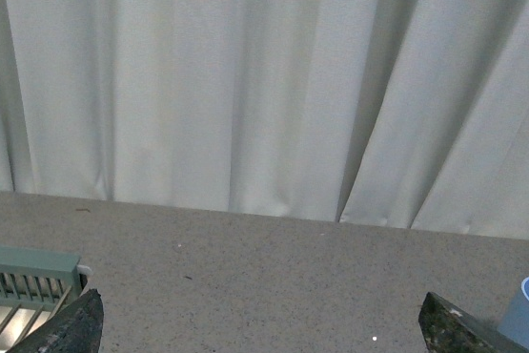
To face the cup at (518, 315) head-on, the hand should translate twenty-nine centimetres right and nineteen centimetres down.
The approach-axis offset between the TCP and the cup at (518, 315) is twenty-one centimetres.
